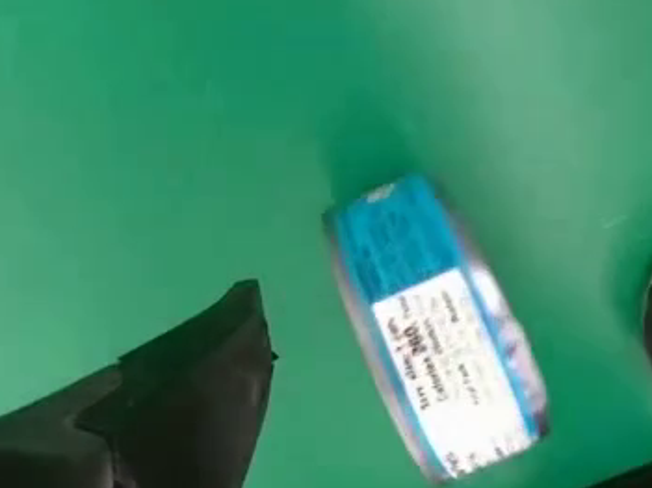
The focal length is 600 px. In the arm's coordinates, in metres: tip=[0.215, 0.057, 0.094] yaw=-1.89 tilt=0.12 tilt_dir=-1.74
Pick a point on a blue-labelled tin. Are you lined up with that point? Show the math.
Blue-labelled tin: at (433, 357)
Spot straight below the gripper: (433, 225)
Gap right in the image ≈ -0.003 m
Gap up in the image ≈ -0.025 m
Image right, in the arm's axes = (cos(yaw), sin(yaw)) = (cos(-1.89), sin(-1.89)) = (-0.314, -0.949)
Image up, in the arm's axes = (-sin(yaw), cos(yaw)) = (0.949, -0.314)
Move = gap right × image right + gap up × image up = -0.003 × (-0.314, -0.949) + (-0.025) × (0.949, -0.314) = (-0.023, 0.011) m
Goal = tip + move = (0.215, 0.057) + (-0.023, 0.011) = (0.192, 0.068) m
Length of the move = √((-0.023)² + 0.011²) = 0.025 m
Lined up (within 0.02 m)? 0.025 ≥ 0.02, so no
